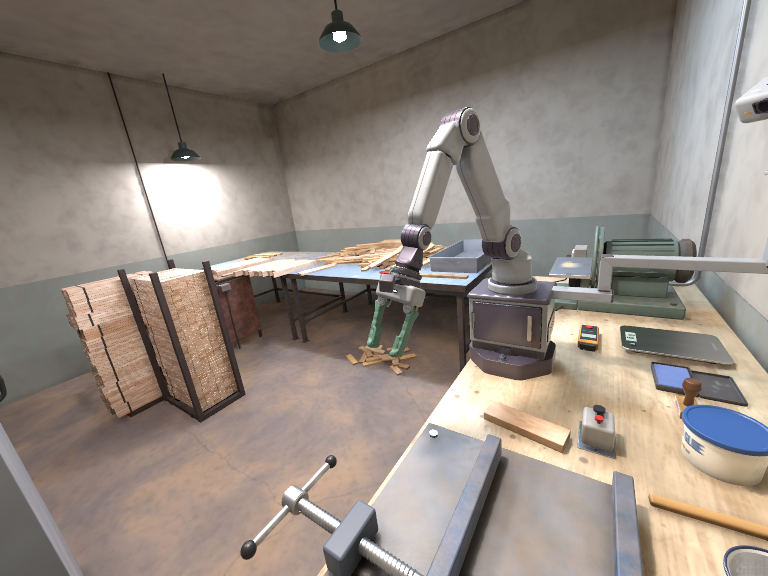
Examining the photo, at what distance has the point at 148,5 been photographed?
2.250 meters

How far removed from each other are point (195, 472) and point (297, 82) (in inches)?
168.54

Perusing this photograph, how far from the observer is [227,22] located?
255.6cm

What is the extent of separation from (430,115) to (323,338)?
2.740m

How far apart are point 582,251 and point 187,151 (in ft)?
12.947

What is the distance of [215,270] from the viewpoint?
335.0 cm

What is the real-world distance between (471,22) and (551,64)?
89.4 centimetres

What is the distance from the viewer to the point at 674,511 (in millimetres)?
459

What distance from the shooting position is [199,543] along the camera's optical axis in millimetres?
1395

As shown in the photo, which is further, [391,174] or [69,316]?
[391,174]

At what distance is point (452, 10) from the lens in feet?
9.041

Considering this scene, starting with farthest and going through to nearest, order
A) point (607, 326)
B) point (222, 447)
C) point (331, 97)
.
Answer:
1. point (331, 97)
2. point (222, 447)
3. point (607, 326)

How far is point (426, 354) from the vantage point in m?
2.787

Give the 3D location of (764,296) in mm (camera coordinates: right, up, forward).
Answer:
(972, -22, 794)

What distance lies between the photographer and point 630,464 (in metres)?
0.546

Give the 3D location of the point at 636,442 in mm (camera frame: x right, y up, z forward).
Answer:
(478, -293, 588)

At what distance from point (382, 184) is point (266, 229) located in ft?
6.528

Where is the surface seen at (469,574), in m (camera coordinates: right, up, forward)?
(0.110, -0.369, 0.400)

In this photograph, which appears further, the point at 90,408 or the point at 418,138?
the point at 418,138

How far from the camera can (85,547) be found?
1435 mm

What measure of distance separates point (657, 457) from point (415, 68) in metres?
3.941

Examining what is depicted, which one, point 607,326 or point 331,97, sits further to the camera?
point 331,97

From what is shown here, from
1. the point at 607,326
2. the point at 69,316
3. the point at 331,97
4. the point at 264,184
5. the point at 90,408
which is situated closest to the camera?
the point at 607,326
